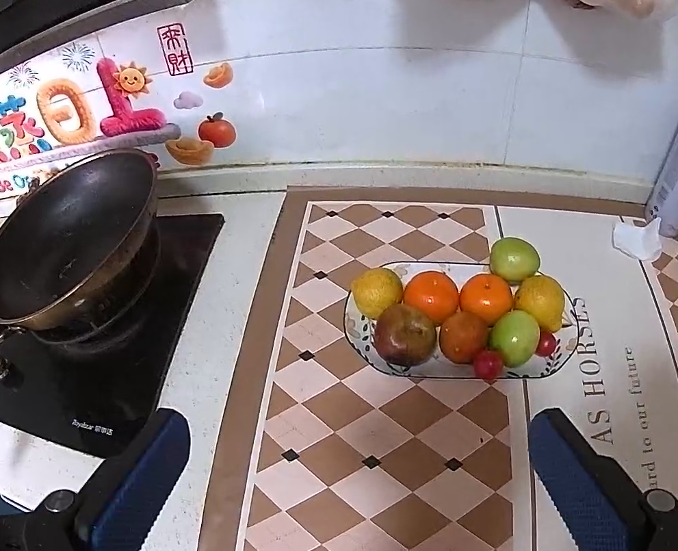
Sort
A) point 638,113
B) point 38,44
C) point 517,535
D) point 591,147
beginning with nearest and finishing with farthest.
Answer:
point 517,535
point 38,44
point 638,113
point 591,147

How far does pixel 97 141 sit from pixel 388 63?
508 millimetres

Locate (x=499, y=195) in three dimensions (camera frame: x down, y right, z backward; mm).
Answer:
(-128, 253, -622)

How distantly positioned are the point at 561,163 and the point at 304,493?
1.930ft

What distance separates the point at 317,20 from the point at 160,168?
380 millimetres

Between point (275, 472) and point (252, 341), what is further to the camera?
point (252, 341)

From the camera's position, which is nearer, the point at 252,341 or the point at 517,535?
the point at 517,535

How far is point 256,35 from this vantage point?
0.482 metres

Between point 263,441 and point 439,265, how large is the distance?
0.961ft

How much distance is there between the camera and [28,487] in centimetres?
37.9

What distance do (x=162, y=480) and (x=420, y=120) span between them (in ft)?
1.869

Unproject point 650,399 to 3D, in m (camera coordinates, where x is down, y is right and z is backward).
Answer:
(0.145, 0.369, -0.382)

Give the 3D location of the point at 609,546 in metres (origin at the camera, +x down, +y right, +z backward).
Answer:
(0.057, 0.056, -0.060)

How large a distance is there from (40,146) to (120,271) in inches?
17.94

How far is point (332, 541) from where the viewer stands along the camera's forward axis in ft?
1.119

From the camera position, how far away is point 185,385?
464 mm

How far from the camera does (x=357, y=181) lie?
2.127 ft

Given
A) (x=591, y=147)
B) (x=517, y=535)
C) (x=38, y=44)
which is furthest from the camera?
(x=591, y=147)

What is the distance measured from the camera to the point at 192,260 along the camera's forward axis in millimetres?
590

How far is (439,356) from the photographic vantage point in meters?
0.448

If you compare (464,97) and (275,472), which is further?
(464,97)

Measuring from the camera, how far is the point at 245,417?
43.2cm

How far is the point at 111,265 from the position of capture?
0.408 metres
